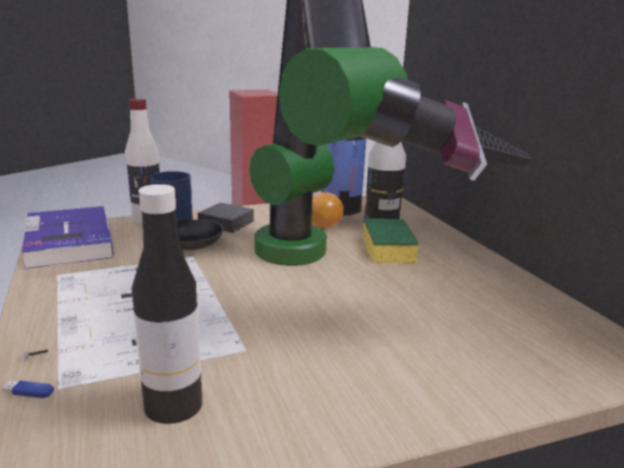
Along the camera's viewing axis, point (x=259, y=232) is 0.92 m out.
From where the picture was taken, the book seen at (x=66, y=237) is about 0.89 m away.
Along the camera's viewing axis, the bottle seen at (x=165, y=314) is 0.48 m out.
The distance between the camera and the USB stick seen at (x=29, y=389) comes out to 0.55 m.
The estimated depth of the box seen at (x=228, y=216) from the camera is 1.02 m.
